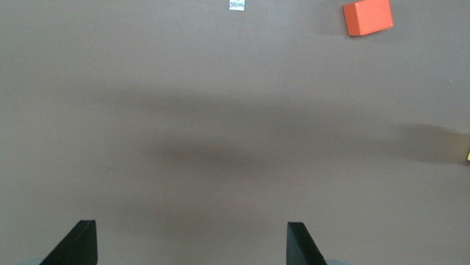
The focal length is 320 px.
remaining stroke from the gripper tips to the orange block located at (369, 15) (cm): 31.6
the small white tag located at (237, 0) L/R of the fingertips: right
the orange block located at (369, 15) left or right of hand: right
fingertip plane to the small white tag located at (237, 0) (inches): 14.4
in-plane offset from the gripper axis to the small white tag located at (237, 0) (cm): 4.8 right and 19.8 up
